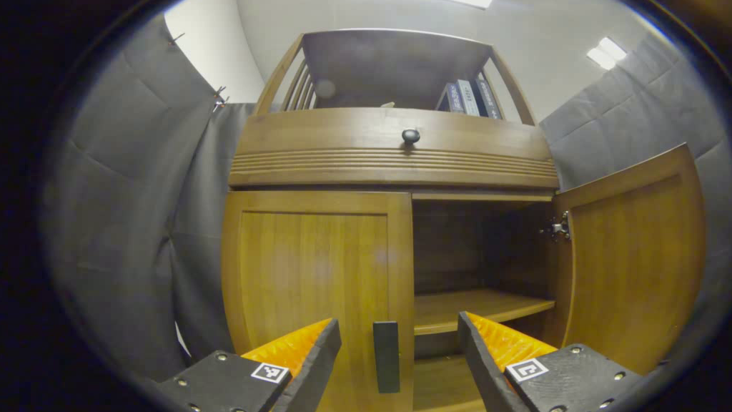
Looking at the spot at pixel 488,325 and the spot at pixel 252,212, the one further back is the spot at pixel 252,212.
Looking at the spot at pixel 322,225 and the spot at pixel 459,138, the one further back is the spot at pixel 459,138.
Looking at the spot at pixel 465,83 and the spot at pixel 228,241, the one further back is the spot at pixel 465,83.
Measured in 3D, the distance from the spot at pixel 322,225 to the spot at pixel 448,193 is 19.8 cm.
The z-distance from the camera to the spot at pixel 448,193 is 34.0 cm.
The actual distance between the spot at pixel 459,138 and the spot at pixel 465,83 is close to 36.4 cm.
